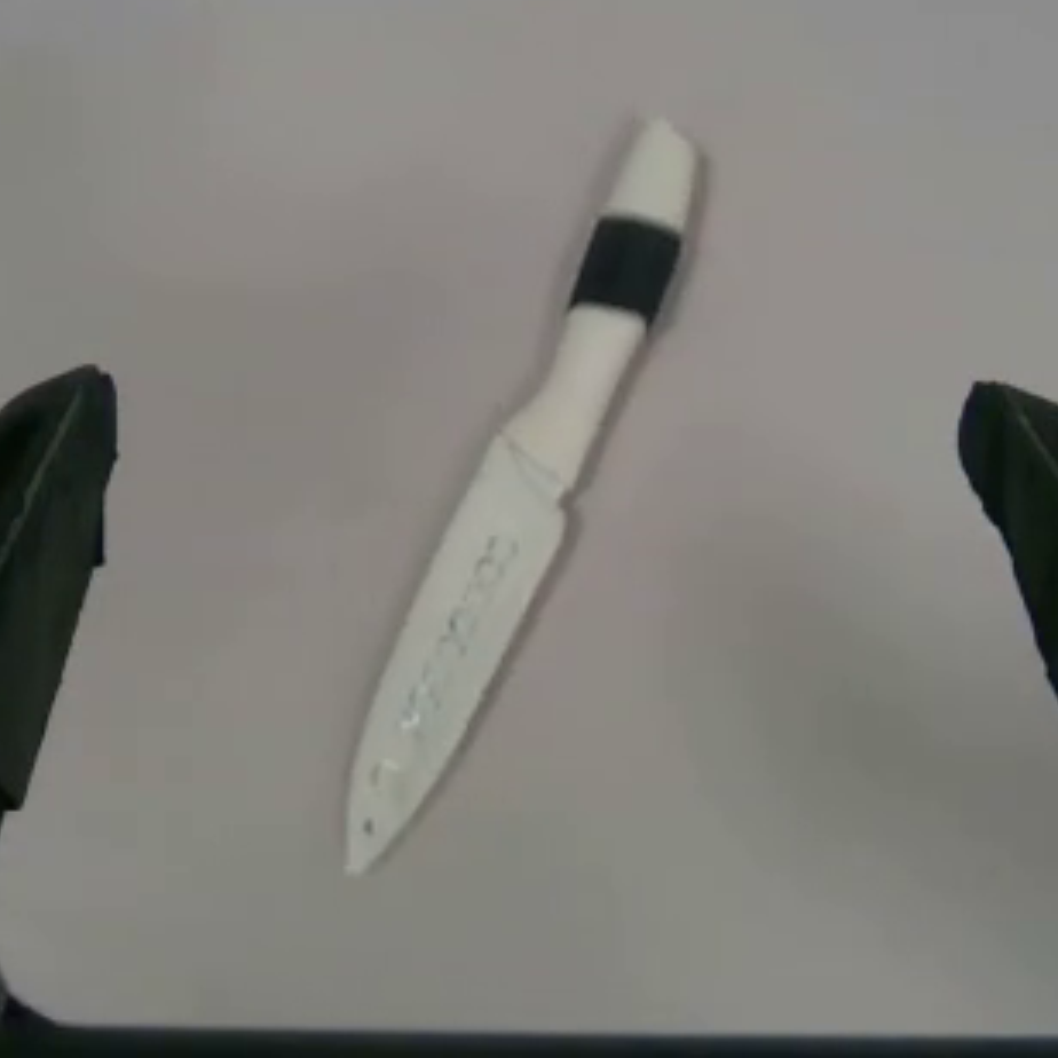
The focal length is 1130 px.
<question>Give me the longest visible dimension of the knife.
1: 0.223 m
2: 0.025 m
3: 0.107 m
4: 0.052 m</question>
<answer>1</answer>
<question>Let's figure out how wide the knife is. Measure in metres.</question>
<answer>0.030 m</answer>
